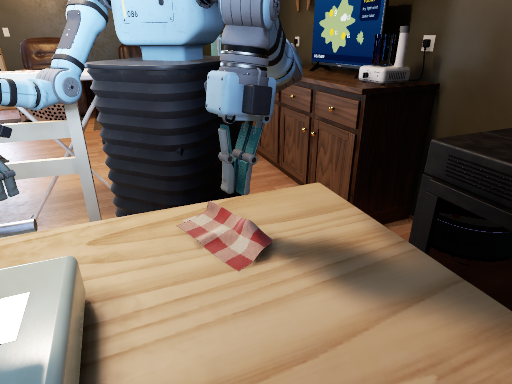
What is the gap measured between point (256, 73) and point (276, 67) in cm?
12.9

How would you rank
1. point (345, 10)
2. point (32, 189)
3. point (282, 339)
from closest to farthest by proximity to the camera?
point (282, 339) < point (345, 10) < point (32, 189)

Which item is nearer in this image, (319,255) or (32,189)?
(319,255)

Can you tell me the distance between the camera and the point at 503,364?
1.024 ft

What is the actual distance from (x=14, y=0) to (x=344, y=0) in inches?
204.81

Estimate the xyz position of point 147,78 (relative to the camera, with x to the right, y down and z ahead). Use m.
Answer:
(-0.248, -0.259, 0.780)

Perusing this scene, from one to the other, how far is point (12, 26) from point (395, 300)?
6517mm

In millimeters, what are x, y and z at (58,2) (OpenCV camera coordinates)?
(-2976, -2855, 5144)

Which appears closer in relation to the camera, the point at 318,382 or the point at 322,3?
the point at 318,382

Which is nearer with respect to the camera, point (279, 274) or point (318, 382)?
point (318, 382)

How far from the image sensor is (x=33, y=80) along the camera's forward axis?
2.687ft

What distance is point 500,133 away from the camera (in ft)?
3.699

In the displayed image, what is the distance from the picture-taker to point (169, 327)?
355mm

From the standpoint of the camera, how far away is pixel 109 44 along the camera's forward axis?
18.359 feet

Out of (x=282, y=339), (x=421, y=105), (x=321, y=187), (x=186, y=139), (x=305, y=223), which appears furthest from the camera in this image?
(x=421, y=105)

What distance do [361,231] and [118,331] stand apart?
361mm

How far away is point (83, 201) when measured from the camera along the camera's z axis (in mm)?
2380

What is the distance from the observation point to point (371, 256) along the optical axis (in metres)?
0.467

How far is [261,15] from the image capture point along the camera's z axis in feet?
1.326

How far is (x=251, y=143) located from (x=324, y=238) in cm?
17.8

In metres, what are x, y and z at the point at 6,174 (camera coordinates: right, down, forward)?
(-0.530, -0.037, 0.725)

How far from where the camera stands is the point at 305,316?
0.368 metres

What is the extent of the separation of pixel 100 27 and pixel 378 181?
1531mm
